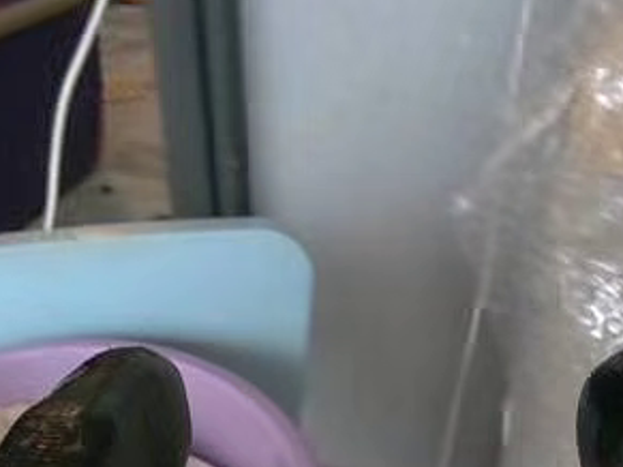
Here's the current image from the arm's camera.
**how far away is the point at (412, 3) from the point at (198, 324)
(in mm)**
446 mm

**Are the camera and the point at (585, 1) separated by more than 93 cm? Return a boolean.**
false

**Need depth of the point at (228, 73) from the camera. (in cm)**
92.9 cm

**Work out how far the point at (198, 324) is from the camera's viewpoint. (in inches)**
24.3 in

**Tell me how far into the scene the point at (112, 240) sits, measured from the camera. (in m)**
0.587 m

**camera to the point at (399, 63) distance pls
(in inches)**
36.6 in

